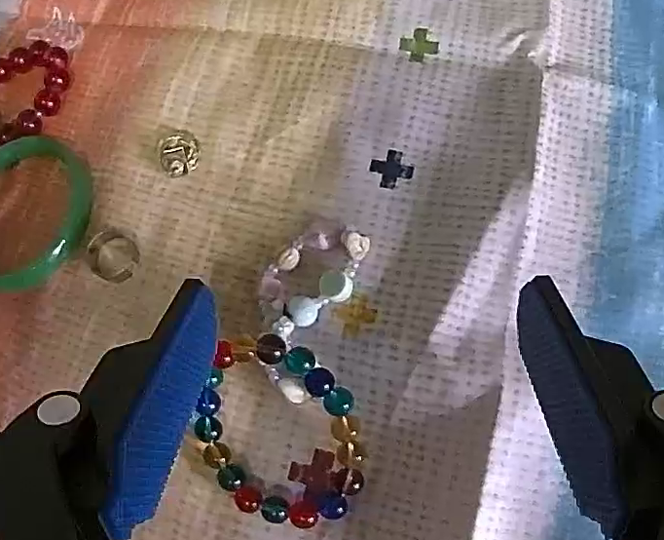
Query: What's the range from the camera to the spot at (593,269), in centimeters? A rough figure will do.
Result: It's roughly 20 cm from the lens.
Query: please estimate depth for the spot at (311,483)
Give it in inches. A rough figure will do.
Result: About 8 in from the camera.
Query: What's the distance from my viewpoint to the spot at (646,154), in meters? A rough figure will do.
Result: I'd say 0.21 m.
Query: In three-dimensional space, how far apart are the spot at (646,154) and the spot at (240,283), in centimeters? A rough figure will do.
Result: It comes to 16 cm.
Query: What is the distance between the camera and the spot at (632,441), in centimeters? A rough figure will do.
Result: Its depth is about 7 cm.
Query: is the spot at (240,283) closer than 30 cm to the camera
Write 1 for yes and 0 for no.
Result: 1
